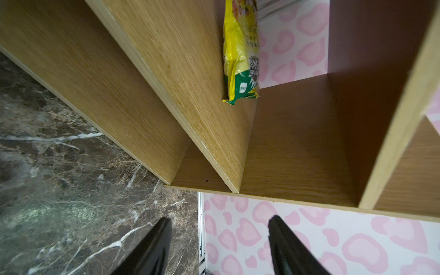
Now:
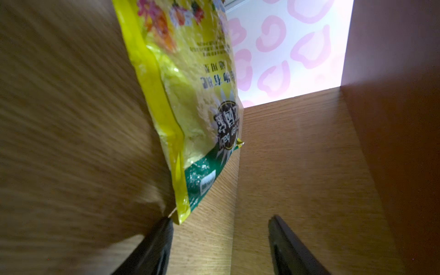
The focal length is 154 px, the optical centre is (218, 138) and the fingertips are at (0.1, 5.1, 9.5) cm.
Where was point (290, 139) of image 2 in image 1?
[290, 103]
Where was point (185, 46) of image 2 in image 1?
[241, 24]
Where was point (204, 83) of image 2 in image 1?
[245, 41]
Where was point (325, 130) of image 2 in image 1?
[313, 97]
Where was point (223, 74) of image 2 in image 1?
[254, 42]
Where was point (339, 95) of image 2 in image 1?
[326, 78]
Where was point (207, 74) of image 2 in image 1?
[247, 39]
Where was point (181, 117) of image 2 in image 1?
[238, 49]
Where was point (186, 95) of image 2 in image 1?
[241, 39]
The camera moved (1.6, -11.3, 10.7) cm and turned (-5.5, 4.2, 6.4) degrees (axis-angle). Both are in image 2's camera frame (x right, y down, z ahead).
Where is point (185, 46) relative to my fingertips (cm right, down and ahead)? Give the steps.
In image 1: (241, 24)
Lens distortion: small, but non-square pixels can throw off triangulation
Estimated depth ≈ 7.6 cm
Right of the camera ≈ -1.7 cm
Down from the camera ≈ -4.2 cm
From the fingertips = (right, down, depth) − fingertips = (-1.7, -4.2, 7.6) − (0.1, 5.1, 9.5) = (-1.8, -9.3, -1.9) cm
Is that point where the fingertips would close? no
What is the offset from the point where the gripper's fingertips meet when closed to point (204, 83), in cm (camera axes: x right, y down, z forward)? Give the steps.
In image 1: (245, 41)
Lens distortion: small, but non-square pixels can throw off triangulation
Estimated depth ≈ 8.8 cm
Right of the camera ≈ -0.8 cm
Down from the camera ≈ -2.9 cm
From the fingertips = (right, down, depth) − fingertips = (-0.8, -2.9, 8.8) − (0.1, 5.1, 9.5) = (-0.9, -8.0, -0.7) cm
Is that point where the fingertips would close? no
